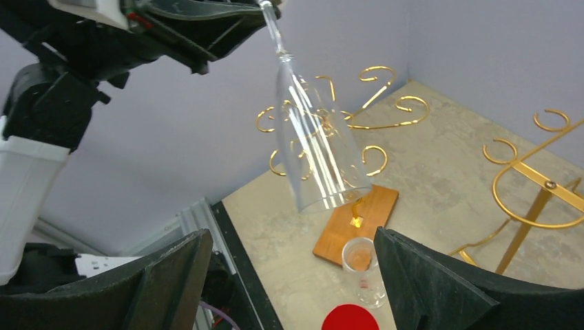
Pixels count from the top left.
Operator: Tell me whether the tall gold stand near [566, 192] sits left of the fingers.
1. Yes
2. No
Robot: 2.
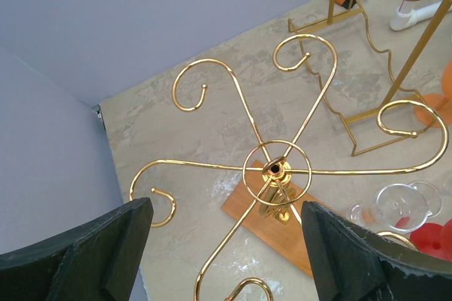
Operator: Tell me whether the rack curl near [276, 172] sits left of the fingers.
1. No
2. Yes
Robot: 1.
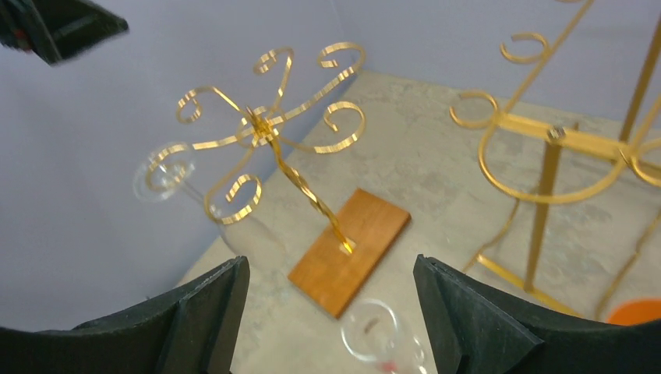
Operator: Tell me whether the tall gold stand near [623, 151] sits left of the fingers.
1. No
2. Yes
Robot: 1.
